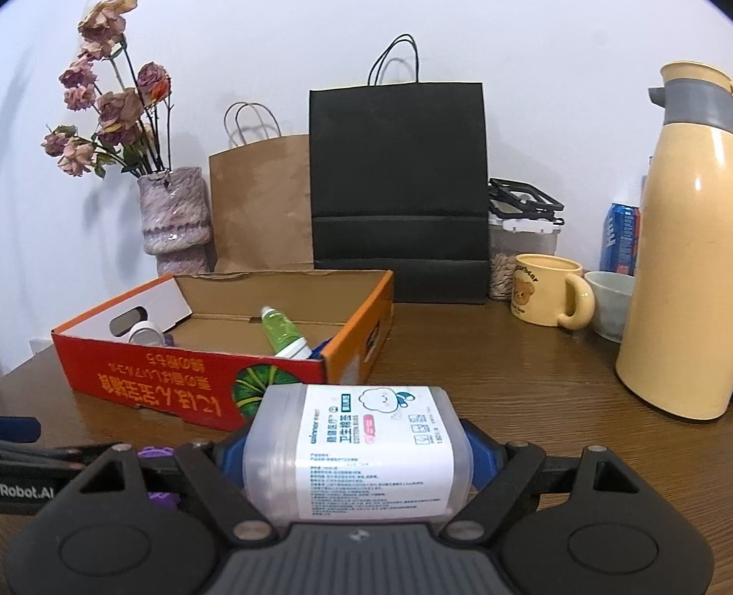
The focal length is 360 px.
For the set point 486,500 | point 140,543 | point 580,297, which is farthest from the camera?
point 580,297

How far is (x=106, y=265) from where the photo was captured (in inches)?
29.20

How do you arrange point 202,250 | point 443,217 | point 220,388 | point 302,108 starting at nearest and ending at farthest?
point 220,388 → point 443,217 → point 302,108 → point 202,250

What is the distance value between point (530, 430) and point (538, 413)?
0.087 feet

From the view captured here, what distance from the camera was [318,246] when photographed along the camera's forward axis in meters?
0.531

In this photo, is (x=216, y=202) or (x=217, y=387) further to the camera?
(x=216, y=202)

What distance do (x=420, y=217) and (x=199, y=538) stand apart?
1.597 ft

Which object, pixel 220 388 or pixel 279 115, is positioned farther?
pixel 279 115

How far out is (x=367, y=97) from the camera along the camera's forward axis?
18.32 inches

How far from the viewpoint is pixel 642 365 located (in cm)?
25.0

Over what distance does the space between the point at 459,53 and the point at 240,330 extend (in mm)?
569

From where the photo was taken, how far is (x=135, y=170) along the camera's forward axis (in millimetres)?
539

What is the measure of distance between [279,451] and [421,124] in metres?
0.473

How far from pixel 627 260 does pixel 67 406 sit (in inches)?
32.23

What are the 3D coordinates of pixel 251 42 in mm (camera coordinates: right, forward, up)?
(-215, 544, 499)

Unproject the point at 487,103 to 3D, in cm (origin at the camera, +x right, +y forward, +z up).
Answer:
(20.3, 52.9, 33.5)

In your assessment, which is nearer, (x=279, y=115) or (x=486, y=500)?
(x=486, y=500)

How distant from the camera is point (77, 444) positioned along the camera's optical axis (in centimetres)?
21.5

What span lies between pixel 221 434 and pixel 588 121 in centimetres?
70.6

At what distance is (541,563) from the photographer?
4.0cm

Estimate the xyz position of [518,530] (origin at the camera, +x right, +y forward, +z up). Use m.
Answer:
(0.027, 0.049, -0.040)

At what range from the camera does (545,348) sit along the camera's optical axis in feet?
1.194

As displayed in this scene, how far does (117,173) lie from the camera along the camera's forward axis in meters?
0.665
